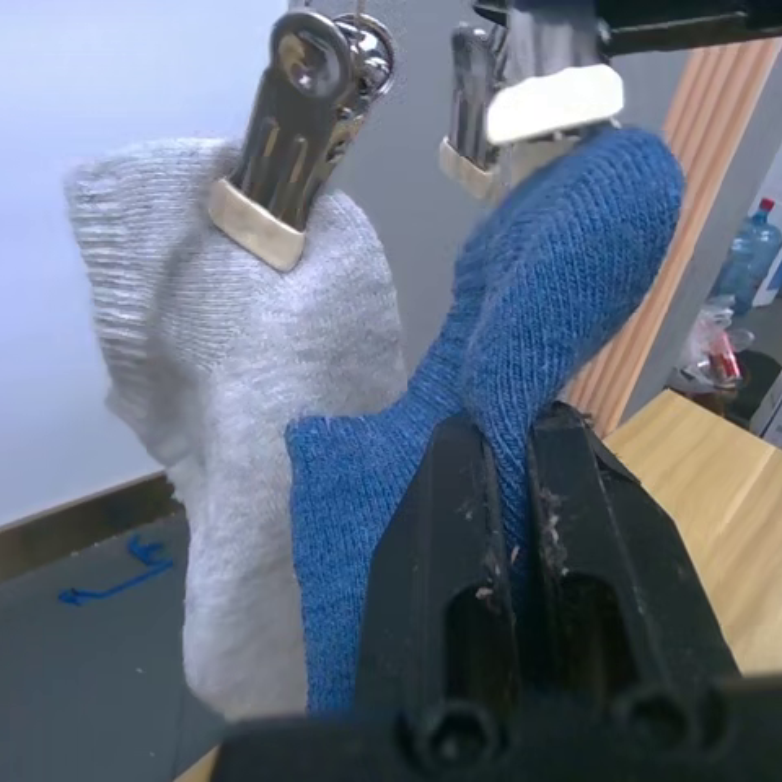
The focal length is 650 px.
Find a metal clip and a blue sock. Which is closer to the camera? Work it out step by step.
Metal clip: at (538, 88), depth ~ 11.8 cm
Blue sock: at (541, 310), depth ~ 8.9 cm
Comparison: 8.9 < 11.8
Closer: blue sock
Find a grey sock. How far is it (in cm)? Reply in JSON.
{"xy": [246, 422], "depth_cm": 15.6}
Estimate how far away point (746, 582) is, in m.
0.38
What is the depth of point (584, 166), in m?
0.10
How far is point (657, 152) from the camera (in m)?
0.10
